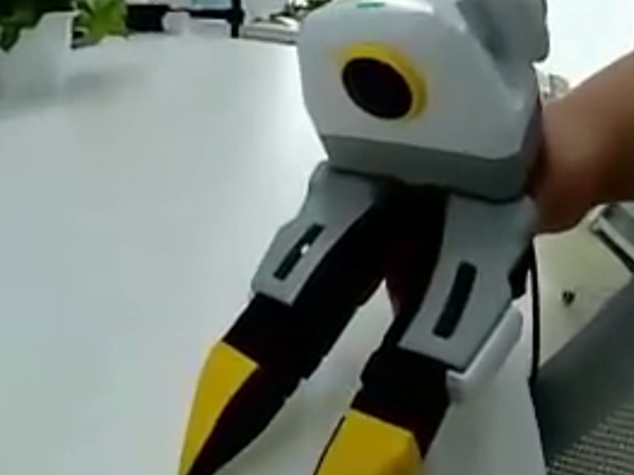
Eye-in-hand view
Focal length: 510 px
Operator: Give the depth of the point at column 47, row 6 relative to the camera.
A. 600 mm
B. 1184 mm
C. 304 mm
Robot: A. 600 mm
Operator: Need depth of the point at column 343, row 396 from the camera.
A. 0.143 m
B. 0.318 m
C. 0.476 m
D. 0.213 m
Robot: D. 0.213 m
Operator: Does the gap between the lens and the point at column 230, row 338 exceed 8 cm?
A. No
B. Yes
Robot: B. Yes
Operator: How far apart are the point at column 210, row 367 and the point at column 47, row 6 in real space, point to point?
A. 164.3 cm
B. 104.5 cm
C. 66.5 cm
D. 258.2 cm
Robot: C. 66.5 cm
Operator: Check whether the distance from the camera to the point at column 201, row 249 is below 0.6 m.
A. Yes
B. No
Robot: A. Yes
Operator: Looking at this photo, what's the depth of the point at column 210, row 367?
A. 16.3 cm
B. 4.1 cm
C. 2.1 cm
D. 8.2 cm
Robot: A. 16.3 cm
